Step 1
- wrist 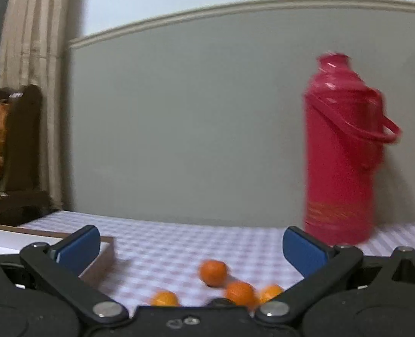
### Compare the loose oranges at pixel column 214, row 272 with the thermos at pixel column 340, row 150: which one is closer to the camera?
loose oranges

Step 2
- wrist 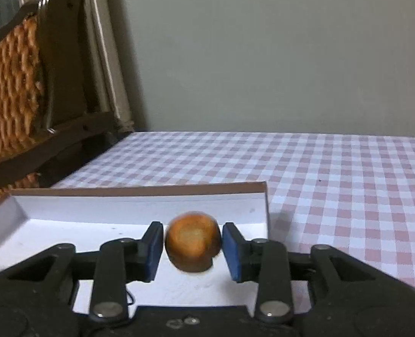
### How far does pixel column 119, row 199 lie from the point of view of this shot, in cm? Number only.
27.9

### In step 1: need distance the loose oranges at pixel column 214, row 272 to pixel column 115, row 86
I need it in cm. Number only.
61.2

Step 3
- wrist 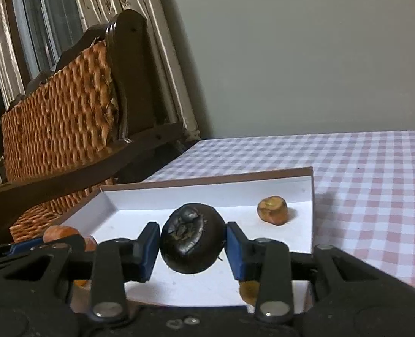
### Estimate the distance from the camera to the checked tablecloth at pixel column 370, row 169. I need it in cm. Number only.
35.6

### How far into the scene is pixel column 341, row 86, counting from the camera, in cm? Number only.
52.0

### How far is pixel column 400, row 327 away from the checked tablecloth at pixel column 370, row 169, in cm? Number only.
36.6

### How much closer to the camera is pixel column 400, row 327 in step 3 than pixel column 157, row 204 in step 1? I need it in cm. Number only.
69.5

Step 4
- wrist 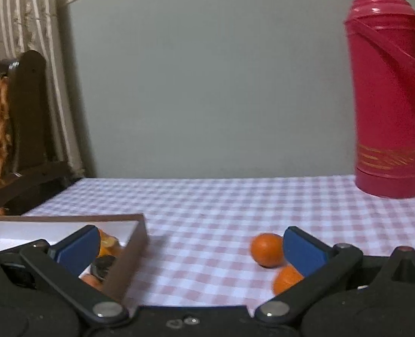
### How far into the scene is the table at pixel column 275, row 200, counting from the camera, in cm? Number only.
46.5

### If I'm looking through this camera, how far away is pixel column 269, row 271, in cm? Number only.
29.2

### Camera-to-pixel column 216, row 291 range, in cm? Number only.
27.2

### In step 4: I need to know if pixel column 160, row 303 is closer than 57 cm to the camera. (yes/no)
Yes.

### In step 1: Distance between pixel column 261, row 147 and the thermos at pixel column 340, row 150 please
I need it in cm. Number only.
21.9

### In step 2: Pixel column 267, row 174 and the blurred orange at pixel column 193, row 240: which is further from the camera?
pixel column 267, row 174

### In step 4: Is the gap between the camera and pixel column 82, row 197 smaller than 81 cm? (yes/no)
Yes.

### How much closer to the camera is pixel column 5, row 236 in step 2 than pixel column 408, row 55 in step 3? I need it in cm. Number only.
11.8

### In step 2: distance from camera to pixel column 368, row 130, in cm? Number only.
45.1

